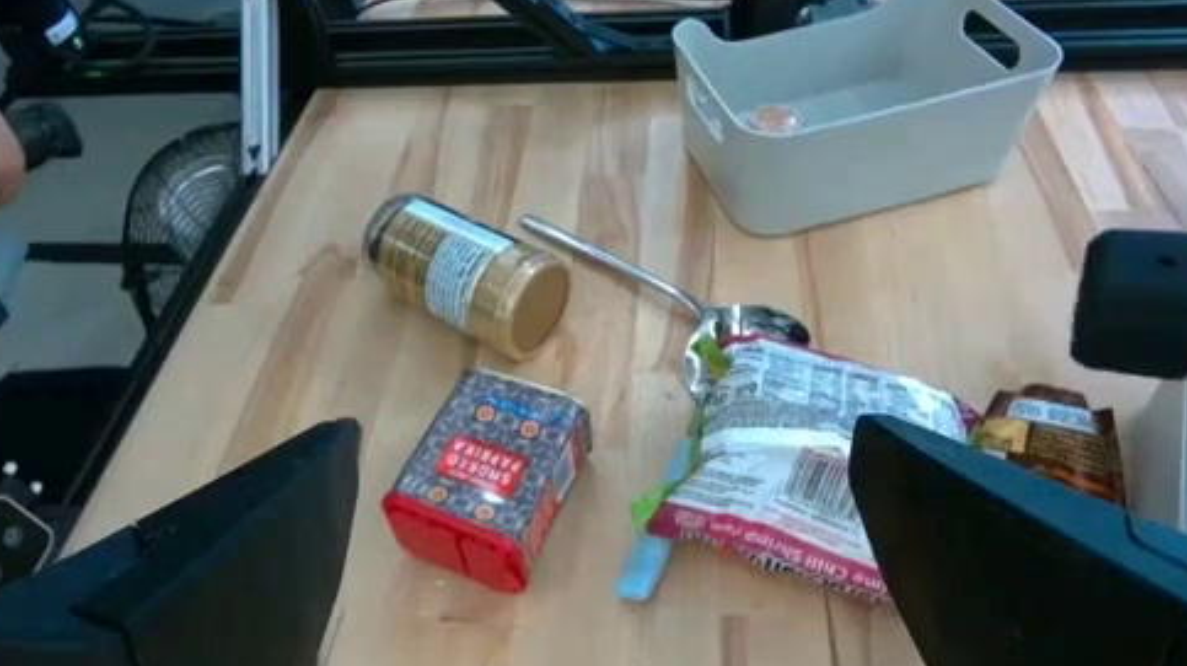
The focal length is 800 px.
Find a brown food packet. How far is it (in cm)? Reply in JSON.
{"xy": [1040, 428], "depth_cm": 34.2}
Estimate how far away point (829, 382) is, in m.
0.342
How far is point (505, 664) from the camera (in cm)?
33.3
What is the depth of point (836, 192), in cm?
46.5
